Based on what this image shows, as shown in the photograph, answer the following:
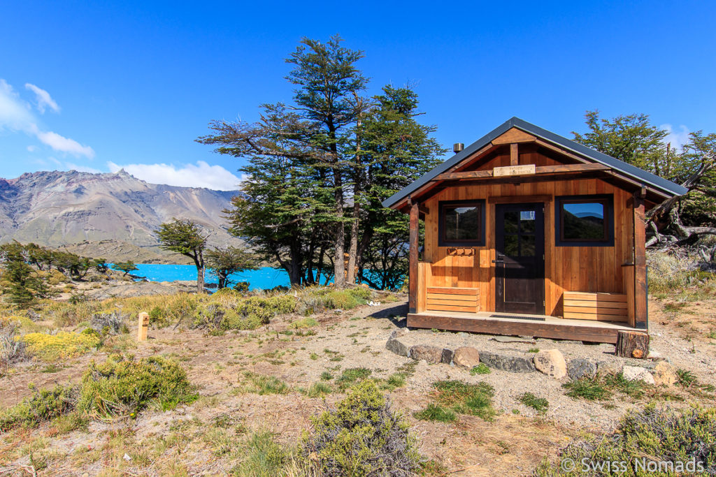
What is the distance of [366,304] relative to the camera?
14.5 m

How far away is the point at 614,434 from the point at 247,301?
37.8ft

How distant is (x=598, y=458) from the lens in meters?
3.32

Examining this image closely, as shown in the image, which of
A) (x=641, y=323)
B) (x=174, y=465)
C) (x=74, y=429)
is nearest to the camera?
(x=174, y=465)

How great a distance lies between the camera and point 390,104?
22234 millimetres

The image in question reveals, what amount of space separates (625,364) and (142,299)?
18720mm

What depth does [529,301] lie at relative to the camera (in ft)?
29.0

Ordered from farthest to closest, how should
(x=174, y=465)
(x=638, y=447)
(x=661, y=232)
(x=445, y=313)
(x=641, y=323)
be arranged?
(x=661, y=232) → (x=445, y=313) → (x=641, y=323) → (x=174, y=465) → (x=638, y=447)

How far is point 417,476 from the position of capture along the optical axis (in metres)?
3.41

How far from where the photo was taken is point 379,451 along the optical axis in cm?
338

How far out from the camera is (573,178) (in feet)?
27.4

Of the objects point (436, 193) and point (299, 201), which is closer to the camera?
point (436, 193)

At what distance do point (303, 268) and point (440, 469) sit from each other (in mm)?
22911

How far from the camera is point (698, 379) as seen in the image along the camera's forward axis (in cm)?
569

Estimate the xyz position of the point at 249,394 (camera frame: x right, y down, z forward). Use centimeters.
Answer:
(-167, 239, 592)

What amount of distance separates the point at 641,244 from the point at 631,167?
144 cm

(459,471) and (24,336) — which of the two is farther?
(24,336)

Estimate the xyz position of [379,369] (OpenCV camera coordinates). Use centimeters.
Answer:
(38, 235, 690)

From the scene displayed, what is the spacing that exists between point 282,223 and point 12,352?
12.0 meters

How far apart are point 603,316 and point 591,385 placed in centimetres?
283

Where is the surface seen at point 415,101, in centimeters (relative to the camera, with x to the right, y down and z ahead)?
(336, -799, 2252)

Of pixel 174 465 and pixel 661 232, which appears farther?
pixel 661 232

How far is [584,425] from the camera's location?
14.7 feet
